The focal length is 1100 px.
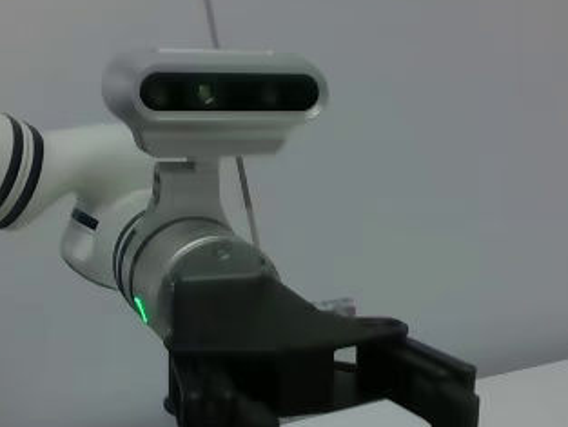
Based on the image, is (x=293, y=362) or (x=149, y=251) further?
(x=149, y=251)

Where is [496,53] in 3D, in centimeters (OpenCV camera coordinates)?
(17.5, -13.1, 92.8)

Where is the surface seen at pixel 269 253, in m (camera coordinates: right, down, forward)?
(-0.012, 0.034, 0.929)

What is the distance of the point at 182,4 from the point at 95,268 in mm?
326

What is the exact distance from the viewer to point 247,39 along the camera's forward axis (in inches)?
35.35

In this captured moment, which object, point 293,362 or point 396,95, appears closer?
point 293,362

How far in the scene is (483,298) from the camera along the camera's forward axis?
3.165ft

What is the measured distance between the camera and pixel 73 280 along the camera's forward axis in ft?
2.957

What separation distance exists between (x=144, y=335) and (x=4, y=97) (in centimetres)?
22.4

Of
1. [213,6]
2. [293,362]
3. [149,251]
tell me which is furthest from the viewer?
[213,6]

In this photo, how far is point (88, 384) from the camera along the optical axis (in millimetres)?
918

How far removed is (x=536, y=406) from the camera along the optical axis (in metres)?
0.882

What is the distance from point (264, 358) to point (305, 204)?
48.7 centimetres

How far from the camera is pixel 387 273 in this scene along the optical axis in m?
0.948

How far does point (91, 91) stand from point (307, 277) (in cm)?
23.7

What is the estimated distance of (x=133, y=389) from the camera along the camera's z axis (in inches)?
36.37

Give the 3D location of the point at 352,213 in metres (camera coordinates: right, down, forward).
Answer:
(0.059, 0.000, 0.934)

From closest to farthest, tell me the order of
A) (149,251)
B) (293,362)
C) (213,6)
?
(293,362)
(149,251)
(213,6)

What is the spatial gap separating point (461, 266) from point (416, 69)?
0.173 metres

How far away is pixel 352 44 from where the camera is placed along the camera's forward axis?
2.988 ft

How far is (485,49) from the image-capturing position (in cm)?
92.6

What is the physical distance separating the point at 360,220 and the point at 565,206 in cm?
17.9

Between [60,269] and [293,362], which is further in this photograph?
[60,269]
